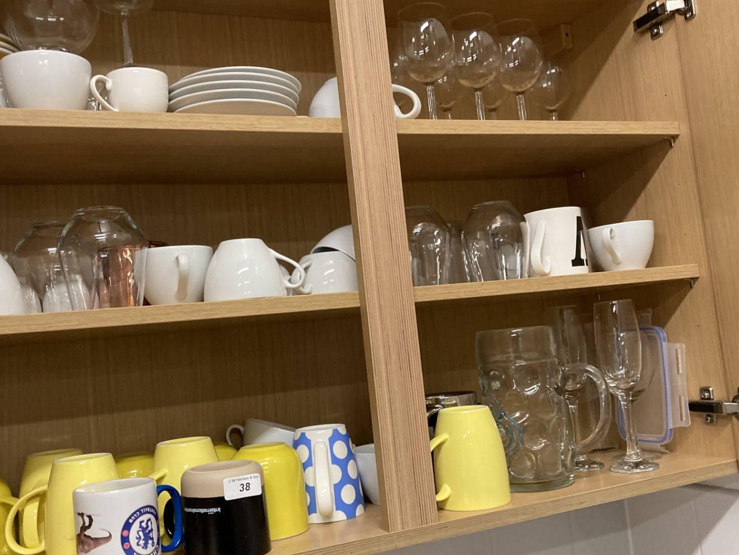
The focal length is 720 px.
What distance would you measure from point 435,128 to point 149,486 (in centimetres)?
62

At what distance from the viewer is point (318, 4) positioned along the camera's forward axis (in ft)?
4.19

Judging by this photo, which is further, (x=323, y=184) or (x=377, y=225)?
(x=323, y=184)

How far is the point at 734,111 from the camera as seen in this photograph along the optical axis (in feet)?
3.71

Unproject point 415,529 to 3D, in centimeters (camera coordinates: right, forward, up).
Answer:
(6, 94, -33)

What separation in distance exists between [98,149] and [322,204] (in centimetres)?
43

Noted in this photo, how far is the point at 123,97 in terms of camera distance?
96cm

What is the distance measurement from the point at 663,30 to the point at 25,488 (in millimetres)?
1235

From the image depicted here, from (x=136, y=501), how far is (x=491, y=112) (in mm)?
945

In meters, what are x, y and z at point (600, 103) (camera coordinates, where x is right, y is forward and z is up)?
(0.45, 1.42, 0.34)

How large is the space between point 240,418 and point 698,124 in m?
0.90

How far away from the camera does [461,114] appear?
1434mm

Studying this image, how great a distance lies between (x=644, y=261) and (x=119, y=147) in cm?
85

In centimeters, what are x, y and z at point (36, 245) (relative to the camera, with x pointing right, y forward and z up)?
(-46, 99, 4)

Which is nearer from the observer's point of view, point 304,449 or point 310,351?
point 304,449

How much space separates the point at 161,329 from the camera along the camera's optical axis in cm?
107

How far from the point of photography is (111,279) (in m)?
0.96

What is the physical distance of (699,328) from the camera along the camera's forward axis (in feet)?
3.98

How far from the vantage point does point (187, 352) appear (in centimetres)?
119

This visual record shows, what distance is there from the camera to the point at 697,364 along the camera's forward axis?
122cm

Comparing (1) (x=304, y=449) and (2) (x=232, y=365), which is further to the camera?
(2) (x=232, y=365)
